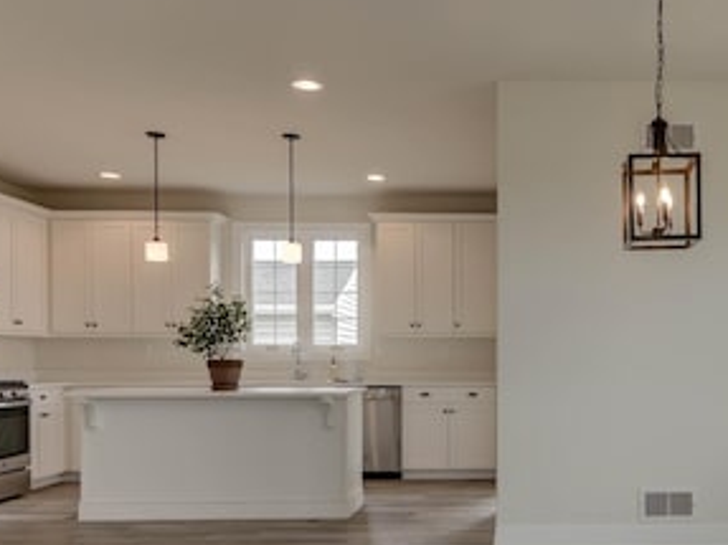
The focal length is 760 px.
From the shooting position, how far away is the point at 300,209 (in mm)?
7932

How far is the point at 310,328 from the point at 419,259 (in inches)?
52.7

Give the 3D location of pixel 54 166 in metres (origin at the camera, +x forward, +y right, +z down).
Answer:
(7.06, -2.42, -0.81)

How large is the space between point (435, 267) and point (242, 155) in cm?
198

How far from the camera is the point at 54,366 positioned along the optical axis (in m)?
7.97

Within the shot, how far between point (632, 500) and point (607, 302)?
114cm

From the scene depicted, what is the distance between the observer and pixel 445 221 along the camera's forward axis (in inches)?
288

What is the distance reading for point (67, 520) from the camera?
18.2 ft

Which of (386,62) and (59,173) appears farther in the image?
(59,173)

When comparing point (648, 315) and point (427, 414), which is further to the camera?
point (427, 414)

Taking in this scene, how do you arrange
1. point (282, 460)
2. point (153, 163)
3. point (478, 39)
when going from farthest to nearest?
point (153, 163), point (282, 460), point (478, 39)

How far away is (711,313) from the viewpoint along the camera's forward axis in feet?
13.2

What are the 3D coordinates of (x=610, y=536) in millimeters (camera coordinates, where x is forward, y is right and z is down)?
(3995, 1376, 1487)

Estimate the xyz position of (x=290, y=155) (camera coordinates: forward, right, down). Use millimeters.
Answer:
(6361, -510, -881)

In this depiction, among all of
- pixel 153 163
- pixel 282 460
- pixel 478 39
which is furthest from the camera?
pixel 153 163

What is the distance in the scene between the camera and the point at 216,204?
796 cm

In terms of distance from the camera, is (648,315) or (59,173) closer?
(648,315)

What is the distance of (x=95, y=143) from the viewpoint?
629cm

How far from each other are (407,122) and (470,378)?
9.85 feet

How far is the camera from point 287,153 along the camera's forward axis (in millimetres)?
6293

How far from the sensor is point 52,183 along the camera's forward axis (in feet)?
25.7

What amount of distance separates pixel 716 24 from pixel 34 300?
617 centimetres

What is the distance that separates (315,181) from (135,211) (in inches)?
67.2
